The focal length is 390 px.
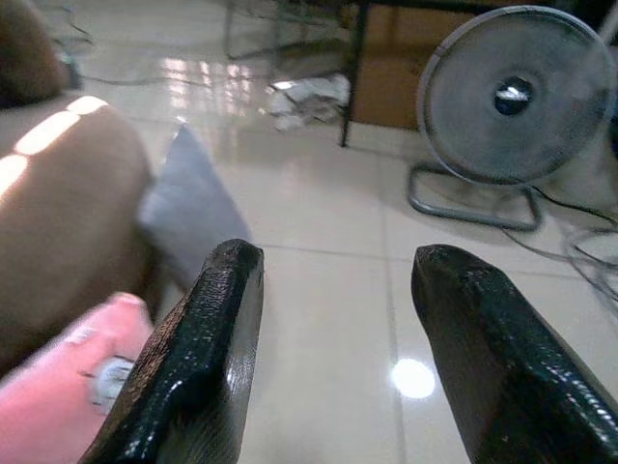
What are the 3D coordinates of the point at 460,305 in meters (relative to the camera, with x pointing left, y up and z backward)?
(-0.029, -0.014, -0.073)

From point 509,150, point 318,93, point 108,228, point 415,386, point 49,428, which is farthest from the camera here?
point 318,93

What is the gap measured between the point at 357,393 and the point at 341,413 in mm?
51

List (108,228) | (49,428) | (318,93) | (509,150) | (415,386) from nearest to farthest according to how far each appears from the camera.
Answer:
(49,428)
(108,228)
(415,386)
(509,150)
(318,93)

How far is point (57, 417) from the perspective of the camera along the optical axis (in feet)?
1.415

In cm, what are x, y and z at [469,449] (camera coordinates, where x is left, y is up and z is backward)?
(-3.0, -4.1, -7.3)

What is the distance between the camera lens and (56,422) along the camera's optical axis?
0.431 m

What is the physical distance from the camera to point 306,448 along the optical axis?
72.1cm

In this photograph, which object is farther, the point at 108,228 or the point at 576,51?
the point at 576,51

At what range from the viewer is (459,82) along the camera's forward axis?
101.0 centimetres

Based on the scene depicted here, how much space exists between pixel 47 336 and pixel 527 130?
3.507 feet

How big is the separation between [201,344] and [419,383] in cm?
84.5

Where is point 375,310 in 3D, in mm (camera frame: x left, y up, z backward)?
(-159, -189, -906)

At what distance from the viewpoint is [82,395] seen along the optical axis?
1.469ft

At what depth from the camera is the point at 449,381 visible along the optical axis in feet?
0.257

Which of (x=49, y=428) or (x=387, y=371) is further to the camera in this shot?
(x=387, y=371)

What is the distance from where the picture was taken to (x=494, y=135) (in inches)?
39.32

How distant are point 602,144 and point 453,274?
4.036 feet

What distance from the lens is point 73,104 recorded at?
2.547 ft

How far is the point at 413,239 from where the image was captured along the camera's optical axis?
105.5cm

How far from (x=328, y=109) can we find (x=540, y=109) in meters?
0.682

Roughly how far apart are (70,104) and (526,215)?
119.1cm

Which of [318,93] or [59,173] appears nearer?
[59,173]
